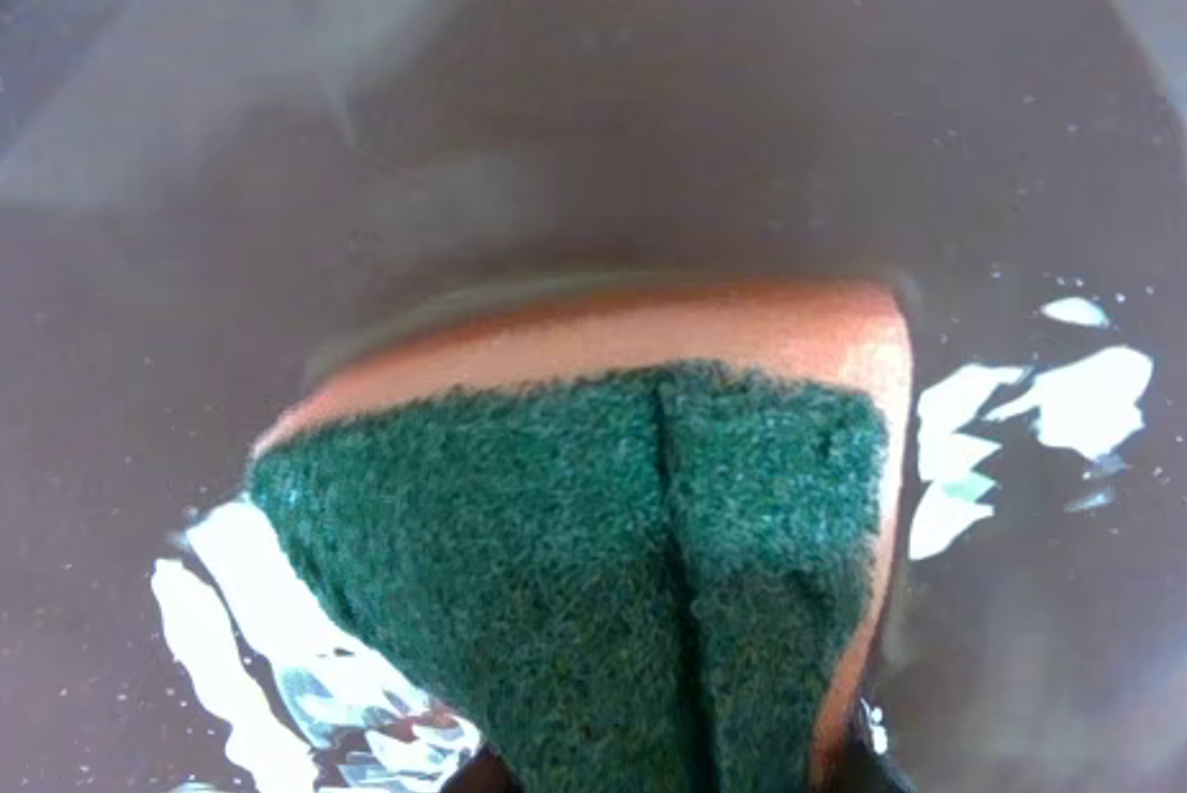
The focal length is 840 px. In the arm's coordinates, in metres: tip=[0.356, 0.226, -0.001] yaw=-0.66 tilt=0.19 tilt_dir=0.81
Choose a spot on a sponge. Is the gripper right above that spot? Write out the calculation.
Sponge: at (598, 576)
Spot straight below the gripper: (668, 733)
Offset right in the image ~ -0.005 m
Offset up in the image ~ 0.031 m
Image right, in the arm's axes = (cos(yaw), sin(yaw)) = (cos(-0.66), sin(-0.66)) = (0.790, -0.613)
Image up, in the arm's axes = (-sin(yaw), cos(yaw)) = (0.613, 0.790)
Move = offset right * image right + offset up * image up = -0.005 * (0.790, -0.613) + 0.031 * (0.613, 0.790) = (0.015, 0.028) m
Target = tip + move = (0.356, 0.226) + (0.015, 0.028) = (0.371, 0.254) m
Distance to move = sqrt(0.015**2 + 0.028**2) = 0.032 m
Lined up (within 0.02 m)? 0.032 >= 0.02, so no
